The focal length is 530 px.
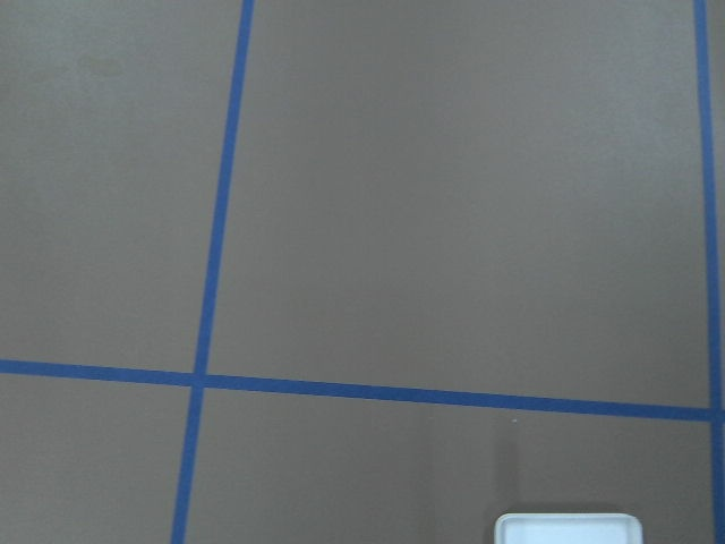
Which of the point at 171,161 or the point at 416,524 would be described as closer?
the point at 416,524

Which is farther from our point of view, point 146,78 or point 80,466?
point 146,78

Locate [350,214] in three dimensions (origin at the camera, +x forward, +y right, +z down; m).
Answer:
(0.429, -0.010, -0.049)

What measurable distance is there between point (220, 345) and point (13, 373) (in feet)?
0.52

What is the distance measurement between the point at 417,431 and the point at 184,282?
0.21 m

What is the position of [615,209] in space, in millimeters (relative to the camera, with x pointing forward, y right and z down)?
(435, 209, -55)

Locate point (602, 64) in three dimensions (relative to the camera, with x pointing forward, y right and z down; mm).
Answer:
(458, 208, -184)

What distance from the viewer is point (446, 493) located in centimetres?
39.4

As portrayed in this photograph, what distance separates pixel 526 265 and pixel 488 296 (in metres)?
0.04

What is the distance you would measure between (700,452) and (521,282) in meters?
0.19

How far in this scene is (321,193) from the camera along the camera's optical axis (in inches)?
17.00

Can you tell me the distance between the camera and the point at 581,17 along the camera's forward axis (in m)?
0.47

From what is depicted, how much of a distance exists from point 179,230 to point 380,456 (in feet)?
0.78

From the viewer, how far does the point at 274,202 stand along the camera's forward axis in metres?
0.43

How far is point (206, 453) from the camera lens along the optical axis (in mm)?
396

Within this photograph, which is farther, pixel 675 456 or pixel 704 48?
pixel 704 48

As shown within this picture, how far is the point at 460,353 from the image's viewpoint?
41.2 cm

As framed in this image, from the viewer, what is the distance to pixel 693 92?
1.493 feet

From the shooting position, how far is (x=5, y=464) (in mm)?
392

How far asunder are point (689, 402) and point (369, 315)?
258mm

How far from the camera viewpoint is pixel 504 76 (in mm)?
454
